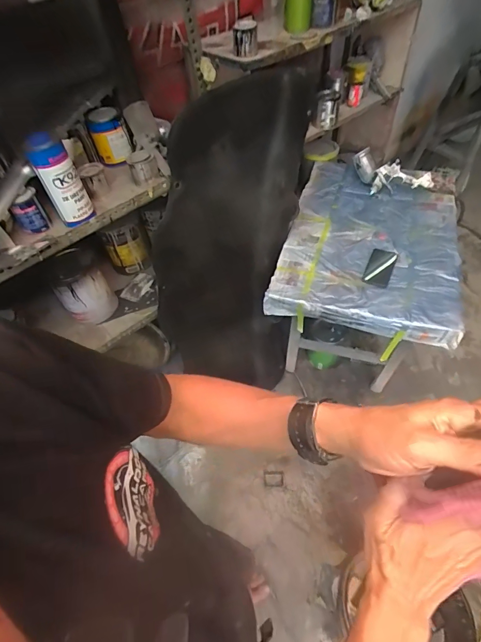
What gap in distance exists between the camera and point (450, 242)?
51.82 inches

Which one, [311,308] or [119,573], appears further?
[311,308]

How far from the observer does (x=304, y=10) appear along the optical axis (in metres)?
1.377

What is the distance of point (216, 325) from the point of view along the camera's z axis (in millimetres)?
1452

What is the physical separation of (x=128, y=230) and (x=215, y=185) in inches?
15.69

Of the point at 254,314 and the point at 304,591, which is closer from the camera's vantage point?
the point at 304,591

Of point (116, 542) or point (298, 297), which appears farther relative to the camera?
point (298, 297)

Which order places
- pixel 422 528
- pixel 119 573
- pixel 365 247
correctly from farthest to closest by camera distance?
pixel 365 247 > pixel 422 528 > pixel 119 573

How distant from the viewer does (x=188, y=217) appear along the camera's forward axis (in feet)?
3.753

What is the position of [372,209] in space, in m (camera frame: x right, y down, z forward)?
(0.529, -0.446, 1.483)

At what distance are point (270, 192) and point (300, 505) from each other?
1147mm

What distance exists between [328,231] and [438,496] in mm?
1221

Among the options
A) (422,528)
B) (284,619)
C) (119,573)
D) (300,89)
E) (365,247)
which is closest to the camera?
(119,573)

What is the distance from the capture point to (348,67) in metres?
1.832

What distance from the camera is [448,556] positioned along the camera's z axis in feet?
0.993

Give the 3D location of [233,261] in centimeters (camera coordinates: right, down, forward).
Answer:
(-2.6, -20.9, 128.9)

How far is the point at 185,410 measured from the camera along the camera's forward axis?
40.7 cm

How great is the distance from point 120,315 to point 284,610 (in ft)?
3.347

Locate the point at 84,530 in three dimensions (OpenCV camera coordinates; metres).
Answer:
(-0.100, 0.134, 0.237)

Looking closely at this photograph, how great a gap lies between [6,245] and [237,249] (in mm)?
671

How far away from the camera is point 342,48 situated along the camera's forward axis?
5.795ft

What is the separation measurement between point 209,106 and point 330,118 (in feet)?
2.992

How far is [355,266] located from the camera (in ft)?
4.175
